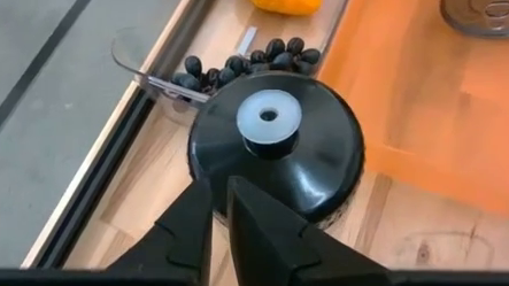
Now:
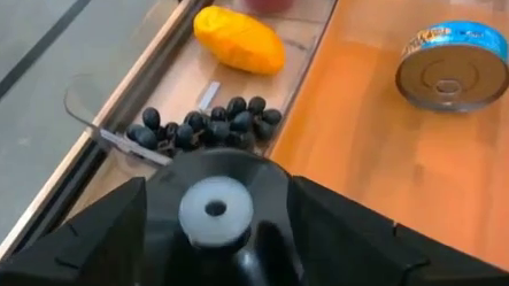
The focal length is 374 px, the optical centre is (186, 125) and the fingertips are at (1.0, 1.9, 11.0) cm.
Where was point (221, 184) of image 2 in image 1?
[273, 94]
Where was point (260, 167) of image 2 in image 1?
[307, 86]
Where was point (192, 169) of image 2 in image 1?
[244, 90]
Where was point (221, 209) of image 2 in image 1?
[273, 115]
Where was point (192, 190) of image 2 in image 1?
[247, 101]
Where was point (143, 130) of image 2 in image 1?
[186, 77]
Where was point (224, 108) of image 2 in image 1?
[263, 51]
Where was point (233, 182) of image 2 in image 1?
[284, 93]
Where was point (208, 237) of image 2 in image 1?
[263, 137]
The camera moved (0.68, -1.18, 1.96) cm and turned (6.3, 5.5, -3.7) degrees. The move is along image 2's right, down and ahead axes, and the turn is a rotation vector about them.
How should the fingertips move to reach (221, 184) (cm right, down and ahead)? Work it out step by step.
In image 1: (273, 94)
Lens distortion: small
With the camera's turn undone = (273, 94) rotated by (-6.3, -5.5, 3.7) degrees = (236, 140)
Shift in y = 140 - 184 = -44 px
Pixels from centre = 140 - 125 = 15 px
Depth = (focal length · move down - pixels from centre · move ahead) / shift = (374 · (-1.18) - 15 · 1.96) / (-44) = (-441.32 - 29.4) / (-44) = -470.72 / (-44) = 10.7 cm
Right of the camera = (x - centre x) · depth / focal length = (221 - 186) · 10.7 / 374 = 1.0 cm
Down from the camera = (y - centre y) · depth / focal length = (184 - 125) · 10.7 / 374 = 1.7 cm
Offset = (right, down, depth) - fingertips = (1.0, 1.7, 10.7) - (1.0, 1.9, 11.0) = (0.0, -0.2, -0.3) cm
Between the fingers? yes
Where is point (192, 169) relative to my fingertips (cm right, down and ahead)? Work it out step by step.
In image 1: (244, 90)
Lens distortion: small
With the camera's turn undone = (244, 90) rotated by (-6.3, -5.5, 3.7) degrees = (208, 134)
Shift in y = 134 - 169 = -35 px
Pixels from centre = 134 - 125 = 9 px
Depth = (focal length · move down - pixels from centre · move ahead) / shift = (374 · (-1.18) - 9 · 1.96) / (-35) = (-441.32 - 17.64) / (-35) = -458.96 / (-35) = 13.1 cm
Right of the camera = (x - centre x) · depth / focal length = (192 - 186) · 13.1 / 374 = 0.2 cm
Down from the camera = (y - centre y) · depth / focal length = (169 - 125) · 13.1 / 374 = 1.5 cm
Offset = (right, down, depth) - fingertips = (0.2, 1.5, 13.1) - (1.0, 1.9, 11.0) = (-0.8, -0.4, 2.1) cm
Between the fingers? no
